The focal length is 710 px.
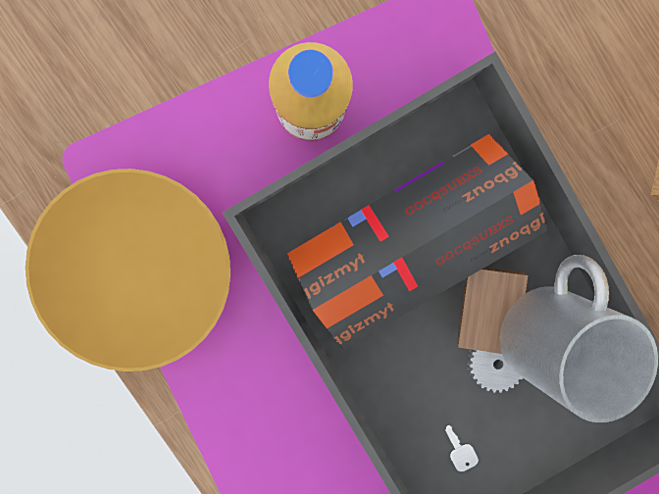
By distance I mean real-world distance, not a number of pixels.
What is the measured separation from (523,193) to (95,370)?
1.27m

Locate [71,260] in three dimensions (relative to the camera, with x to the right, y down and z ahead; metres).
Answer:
(-0.235, 0.012, 0.646)

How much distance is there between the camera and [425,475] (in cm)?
67.7

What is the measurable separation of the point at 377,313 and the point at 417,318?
0.274 feet

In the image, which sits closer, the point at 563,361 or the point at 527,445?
the point at 563,361

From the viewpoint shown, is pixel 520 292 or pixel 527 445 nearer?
pixel 520 292

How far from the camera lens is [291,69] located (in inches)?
18.79

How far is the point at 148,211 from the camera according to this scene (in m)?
0.65

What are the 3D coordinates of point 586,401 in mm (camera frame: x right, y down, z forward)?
(206, 124, 569)

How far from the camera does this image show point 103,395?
5.234 ft

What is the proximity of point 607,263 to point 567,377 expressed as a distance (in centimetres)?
10.5

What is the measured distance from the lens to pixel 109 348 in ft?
2.09

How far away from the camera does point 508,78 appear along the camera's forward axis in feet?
1.91

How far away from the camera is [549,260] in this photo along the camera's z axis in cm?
66.6

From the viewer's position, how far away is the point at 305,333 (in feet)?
1.96

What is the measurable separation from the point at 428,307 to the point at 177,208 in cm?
24.8

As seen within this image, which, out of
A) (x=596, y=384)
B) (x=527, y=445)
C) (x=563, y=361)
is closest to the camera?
(x=563, y=361)
